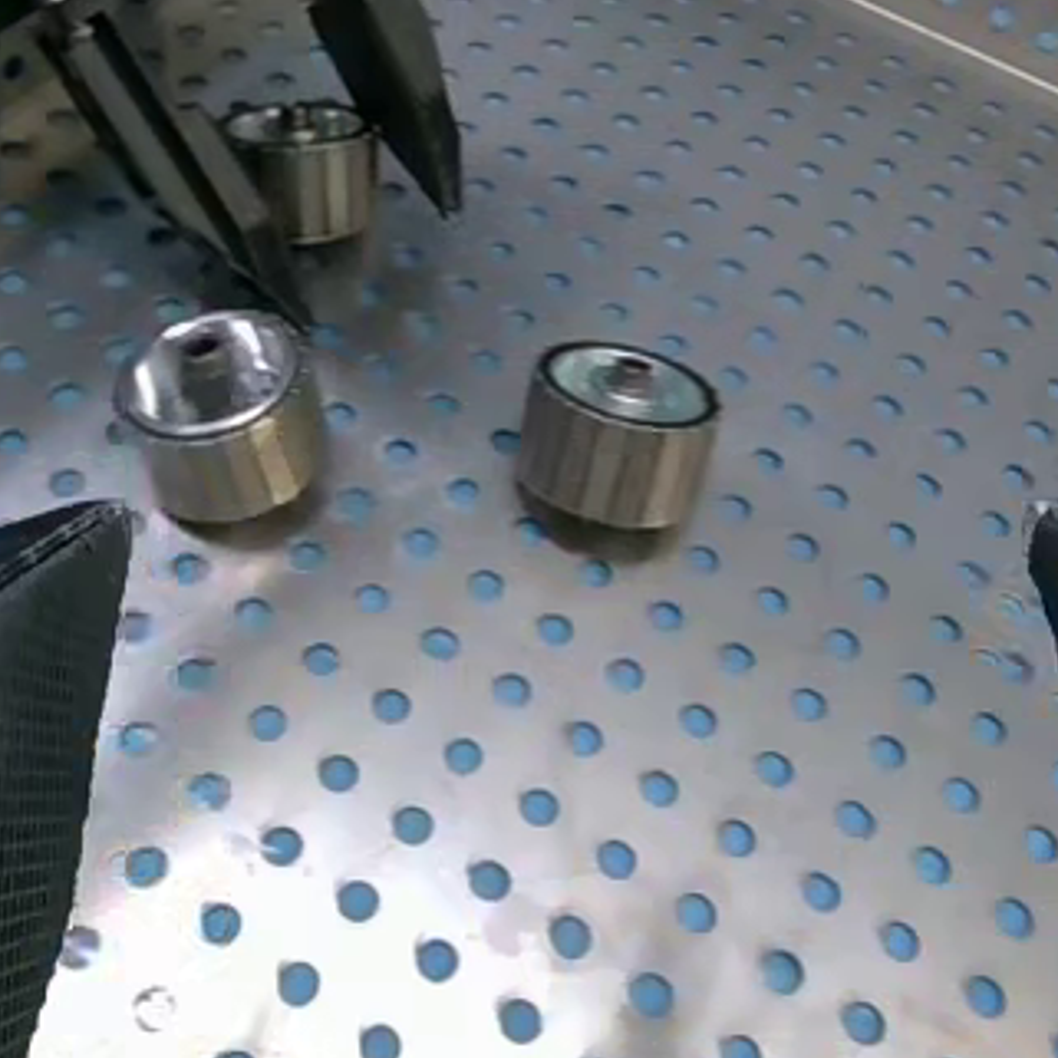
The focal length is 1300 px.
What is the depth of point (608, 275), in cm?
30.2
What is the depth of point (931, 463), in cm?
27.9
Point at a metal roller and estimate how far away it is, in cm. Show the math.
Location: (621, 420)
Edges: (524, 413), (706, 458)
Size in pixels = √((706 − 524)² + (458 − 413)²) = 187 px
Physical size ≈ 3.5 cm
Distance from the camera = focal length × physical size ÷ size in pixels = 1300 × 3.5 ÷ 187 = 24.3 cm
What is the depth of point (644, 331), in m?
0.292
